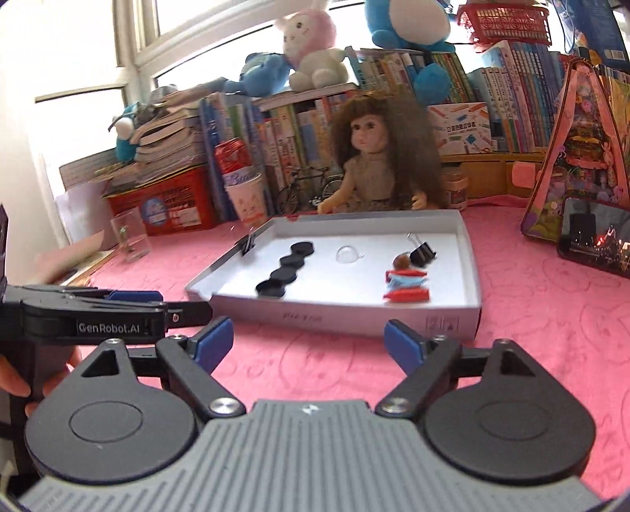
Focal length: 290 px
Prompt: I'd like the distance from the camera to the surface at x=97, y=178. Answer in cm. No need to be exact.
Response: 65 centimetres

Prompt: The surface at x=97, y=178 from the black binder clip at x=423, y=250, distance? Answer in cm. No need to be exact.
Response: 83 centimetres

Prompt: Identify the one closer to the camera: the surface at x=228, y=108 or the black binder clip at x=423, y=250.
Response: the black binder clip at x=423, y=250

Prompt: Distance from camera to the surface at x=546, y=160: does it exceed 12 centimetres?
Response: yes

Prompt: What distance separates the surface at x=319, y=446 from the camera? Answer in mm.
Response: 44 millimetres

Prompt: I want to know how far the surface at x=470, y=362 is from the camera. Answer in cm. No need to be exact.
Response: 8 centimetres

